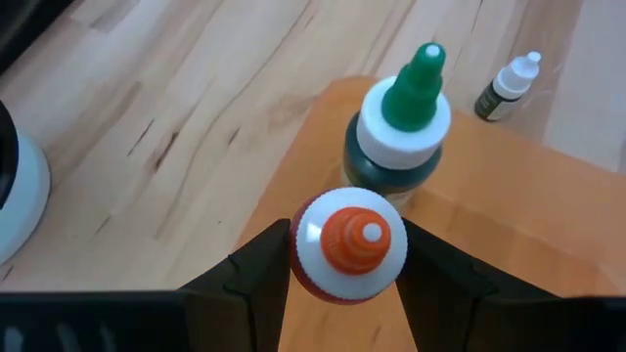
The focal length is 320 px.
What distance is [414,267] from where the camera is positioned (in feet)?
0.271

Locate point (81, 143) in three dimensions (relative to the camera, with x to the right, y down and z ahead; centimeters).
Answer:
(-15.8, -2.4, 21.2)

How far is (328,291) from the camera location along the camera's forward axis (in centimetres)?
8.0

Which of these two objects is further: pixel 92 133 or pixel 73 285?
pixel 92 133

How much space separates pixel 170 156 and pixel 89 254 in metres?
0.074

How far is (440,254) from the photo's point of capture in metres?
0.075

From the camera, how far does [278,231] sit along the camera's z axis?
9.4 centimetres

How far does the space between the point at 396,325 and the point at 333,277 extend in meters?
0.107

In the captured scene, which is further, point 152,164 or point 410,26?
point 410,26

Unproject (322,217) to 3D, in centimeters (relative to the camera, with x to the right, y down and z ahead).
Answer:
(0.2, 1.0, 8.3)

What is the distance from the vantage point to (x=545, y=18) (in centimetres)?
23.2

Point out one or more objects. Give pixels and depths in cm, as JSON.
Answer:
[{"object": "green bottle", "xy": [399, 132], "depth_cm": 9.0}, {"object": "red bottle", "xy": [347, 244], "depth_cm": 7.6}]

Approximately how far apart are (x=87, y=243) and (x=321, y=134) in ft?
0.516

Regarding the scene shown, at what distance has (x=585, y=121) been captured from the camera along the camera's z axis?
0.665 ft

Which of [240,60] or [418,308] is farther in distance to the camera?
[240,60]

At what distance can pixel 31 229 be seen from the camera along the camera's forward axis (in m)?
0.189

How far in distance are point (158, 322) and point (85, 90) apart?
25.5cm

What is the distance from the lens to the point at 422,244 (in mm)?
82
